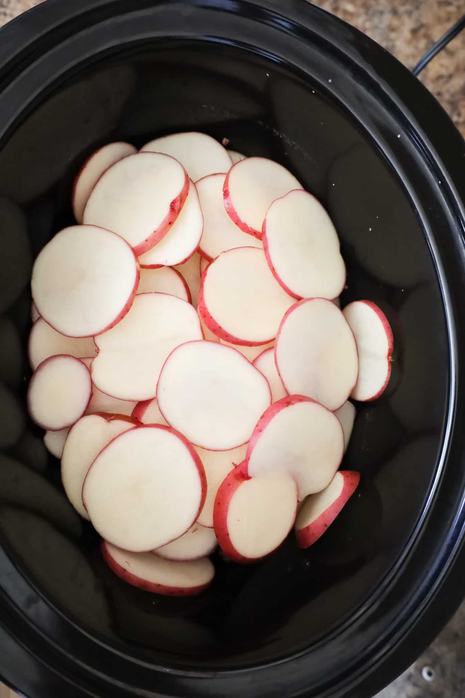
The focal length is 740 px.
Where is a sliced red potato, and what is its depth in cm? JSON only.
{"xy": [145, 488], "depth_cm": 37.2}
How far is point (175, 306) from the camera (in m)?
0.397
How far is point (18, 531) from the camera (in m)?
0.324
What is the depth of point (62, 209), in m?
0.406
